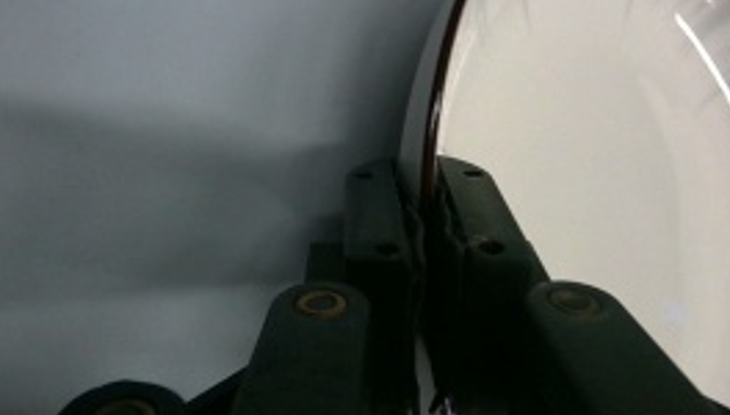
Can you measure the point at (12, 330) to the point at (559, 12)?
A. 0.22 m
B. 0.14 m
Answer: B.
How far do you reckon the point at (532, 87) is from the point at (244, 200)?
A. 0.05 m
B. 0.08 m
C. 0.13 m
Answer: B.
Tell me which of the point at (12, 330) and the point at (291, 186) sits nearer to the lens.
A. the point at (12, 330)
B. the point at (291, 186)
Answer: A.
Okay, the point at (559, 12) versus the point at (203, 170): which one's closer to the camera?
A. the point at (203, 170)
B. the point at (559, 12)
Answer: A.
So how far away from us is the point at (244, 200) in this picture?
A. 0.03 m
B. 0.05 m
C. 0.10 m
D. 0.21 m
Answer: C.
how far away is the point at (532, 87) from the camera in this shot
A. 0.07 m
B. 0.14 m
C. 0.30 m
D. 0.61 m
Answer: B.
